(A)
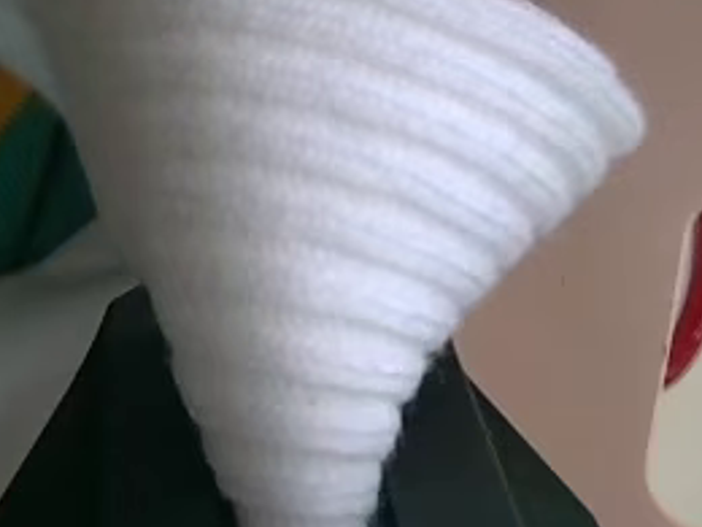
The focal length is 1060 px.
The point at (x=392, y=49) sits 6 cm from the camera.
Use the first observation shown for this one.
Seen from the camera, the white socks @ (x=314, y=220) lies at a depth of 6 cm.
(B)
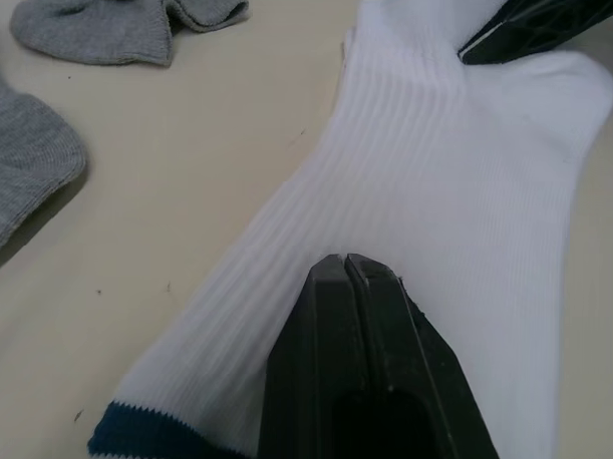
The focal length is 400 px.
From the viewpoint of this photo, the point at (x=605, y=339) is 10 cm away.
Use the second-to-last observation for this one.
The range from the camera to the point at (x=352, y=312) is 6 cm.
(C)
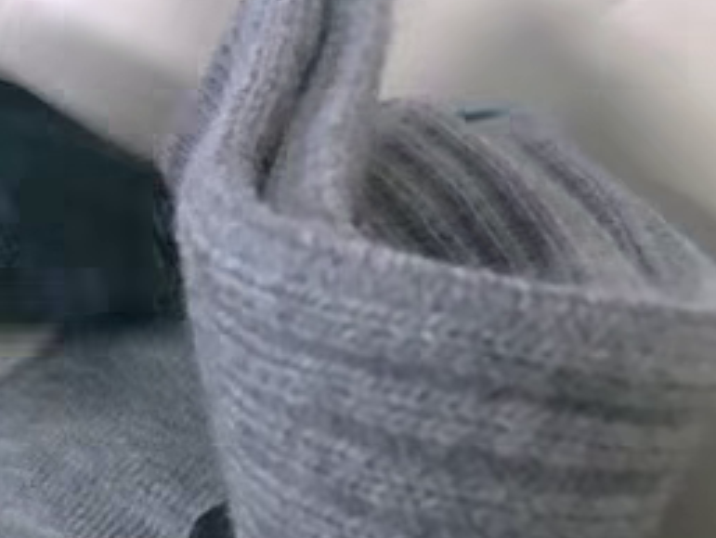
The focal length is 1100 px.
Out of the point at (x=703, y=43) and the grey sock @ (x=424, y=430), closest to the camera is the grey sock @ (x=424, y=430).
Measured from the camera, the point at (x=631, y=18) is 11 cm away.
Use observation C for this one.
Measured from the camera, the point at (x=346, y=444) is 5 cm away.
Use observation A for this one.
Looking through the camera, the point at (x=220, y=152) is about 6 cm away.
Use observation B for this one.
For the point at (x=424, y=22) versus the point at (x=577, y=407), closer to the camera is the point at (x=577, y=407).
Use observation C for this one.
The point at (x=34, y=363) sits 13 cm from the camera.
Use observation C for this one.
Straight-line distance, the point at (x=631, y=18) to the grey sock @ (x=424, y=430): 8 cm.
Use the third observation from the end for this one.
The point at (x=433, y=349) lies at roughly 6 cm from the camera.
